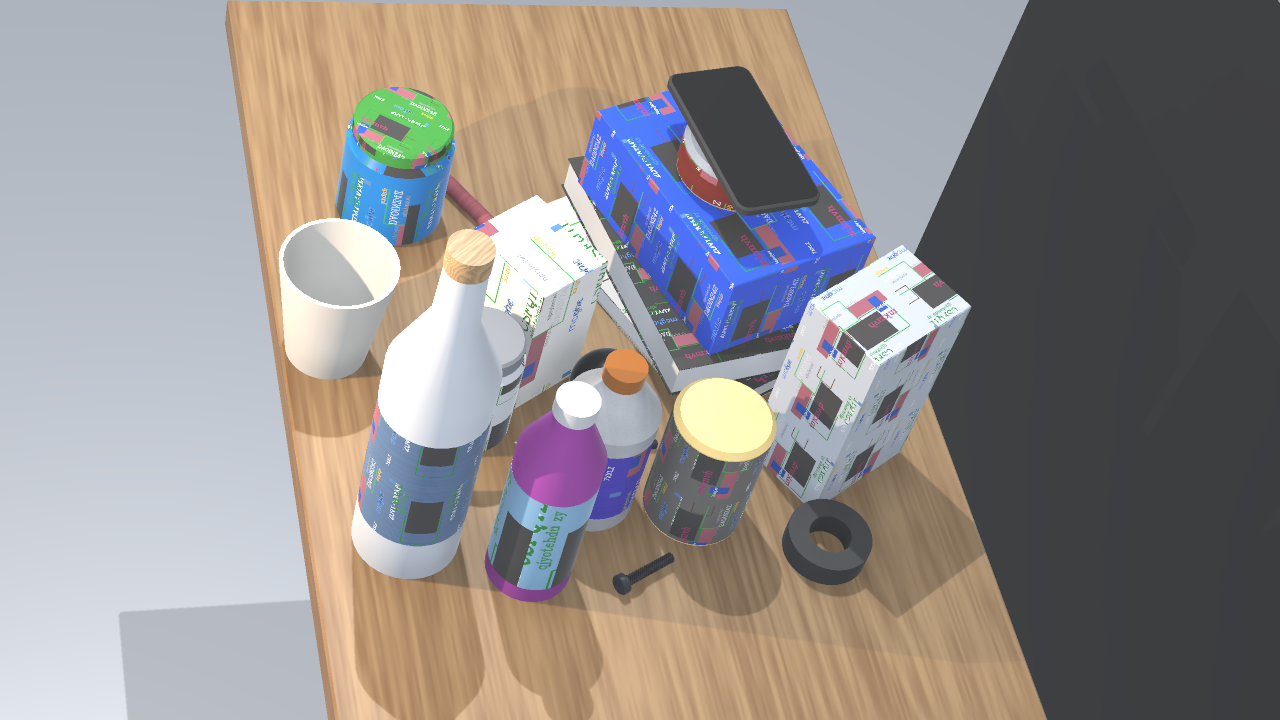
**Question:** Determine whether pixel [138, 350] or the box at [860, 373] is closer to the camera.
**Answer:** The box at [860, 373].

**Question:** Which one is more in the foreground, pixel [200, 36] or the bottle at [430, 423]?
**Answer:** The bottle at [430, 423].

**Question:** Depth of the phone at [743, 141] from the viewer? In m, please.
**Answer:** About 1.66 m.

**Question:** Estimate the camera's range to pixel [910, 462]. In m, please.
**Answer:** About 1.72 m.

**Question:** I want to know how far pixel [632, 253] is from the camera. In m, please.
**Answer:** About 1.73 m.

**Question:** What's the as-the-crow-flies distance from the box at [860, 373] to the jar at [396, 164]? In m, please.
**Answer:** About 0.39 m.

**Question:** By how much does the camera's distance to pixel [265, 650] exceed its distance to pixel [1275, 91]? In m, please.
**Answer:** About 0.73 m.

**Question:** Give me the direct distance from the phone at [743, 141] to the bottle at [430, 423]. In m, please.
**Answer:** About 0.37 m.

